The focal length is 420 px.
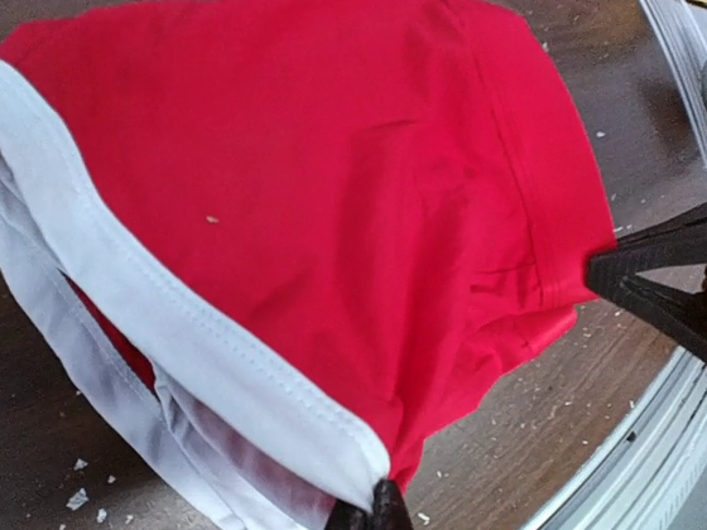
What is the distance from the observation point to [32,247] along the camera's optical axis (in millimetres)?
107

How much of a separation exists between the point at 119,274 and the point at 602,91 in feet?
1.019

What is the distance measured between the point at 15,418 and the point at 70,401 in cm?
2.2

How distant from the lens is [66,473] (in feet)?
0.359

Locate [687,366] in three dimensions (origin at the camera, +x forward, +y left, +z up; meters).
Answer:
(0.284, -0.292, -0.087)

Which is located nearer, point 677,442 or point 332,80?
point 332,80

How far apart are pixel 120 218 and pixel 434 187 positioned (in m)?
0.112

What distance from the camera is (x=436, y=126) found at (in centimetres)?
16.3

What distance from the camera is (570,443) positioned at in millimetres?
206

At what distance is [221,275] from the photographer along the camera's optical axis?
125mm

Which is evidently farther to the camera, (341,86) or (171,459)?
(341,86)

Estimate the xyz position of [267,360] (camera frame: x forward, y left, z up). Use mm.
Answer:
(99, 21, -23)

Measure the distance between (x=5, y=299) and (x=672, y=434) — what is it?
17.13 inches

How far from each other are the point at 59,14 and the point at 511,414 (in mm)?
265

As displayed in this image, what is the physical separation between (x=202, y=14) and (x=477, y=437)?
210 mm

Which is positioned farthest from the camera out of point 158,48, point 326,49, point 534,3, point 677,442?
point 677,442

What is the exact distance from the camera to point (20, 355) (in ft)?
0.354

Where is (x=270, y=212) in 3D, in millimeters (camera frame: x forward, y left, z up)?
(135, 27, 17)

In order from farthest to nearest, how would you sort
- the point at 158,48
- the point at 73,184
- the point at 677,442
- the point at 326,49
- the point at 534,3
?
the point at 677,442 → the point at 534,3 → the point at 326,49 → the point at 158,48 → the point at 73,184

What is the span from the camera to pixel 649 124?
280 mm

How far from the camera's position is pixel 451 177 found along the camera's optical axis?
0.529ft

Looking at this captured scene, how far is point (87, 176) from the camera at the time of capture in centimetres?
10.5

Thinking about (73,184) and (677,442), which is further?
(677,442)
